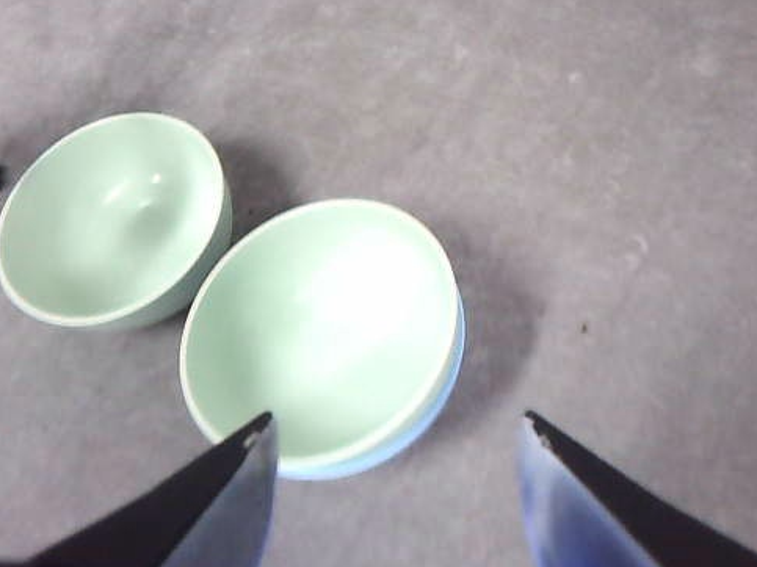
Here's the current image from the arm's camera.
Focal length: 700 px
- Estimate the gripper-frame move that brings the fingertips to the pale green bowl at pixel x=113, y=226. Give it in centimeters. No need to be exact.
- left by 18cm, then down by 5cm, then forward by 32cm
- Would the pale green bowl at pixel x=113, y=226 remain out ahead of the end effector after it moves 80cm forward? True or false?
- false
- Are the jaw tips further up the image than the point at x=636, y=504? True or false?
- true
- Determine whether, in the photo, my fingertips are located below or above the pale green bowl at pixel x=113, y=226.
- below
